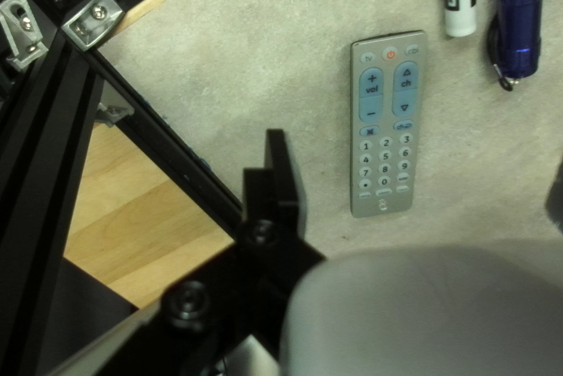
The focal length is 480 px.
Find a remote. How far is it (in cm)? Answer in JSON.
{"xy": [387, 56], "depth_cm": 30.7}
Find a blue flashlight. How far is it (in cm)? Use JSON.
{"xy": [514, 32], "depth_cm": 30.7}
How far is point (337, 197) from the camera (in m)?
0.407
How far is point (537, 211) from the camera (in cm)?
44.5
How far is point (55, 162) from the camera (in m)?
0.211
